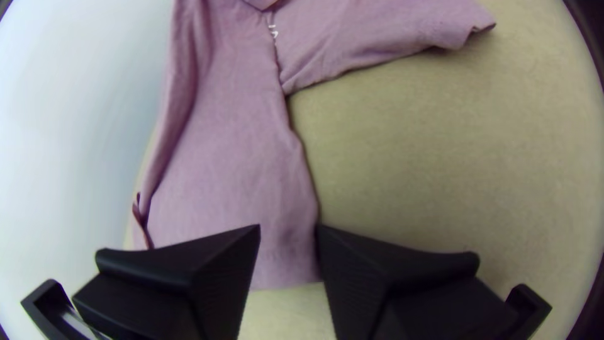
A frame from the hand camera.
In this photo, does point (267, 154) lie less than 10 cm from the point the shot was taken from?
No
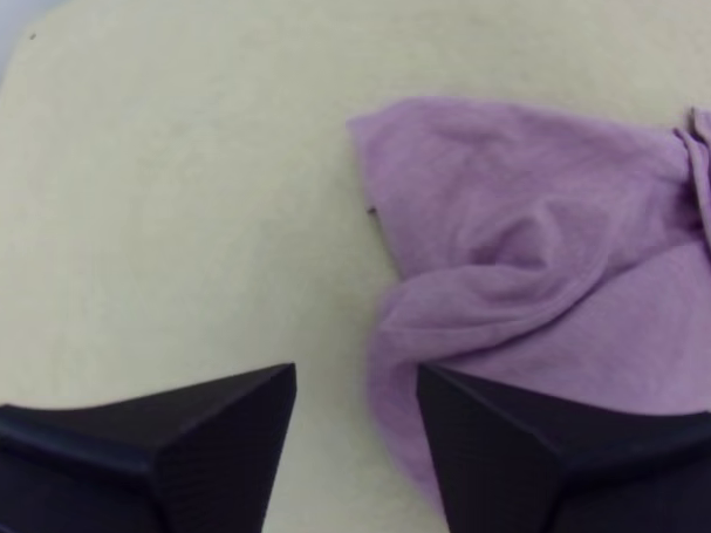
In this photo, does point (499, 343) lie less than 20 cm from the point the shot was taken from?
Yes
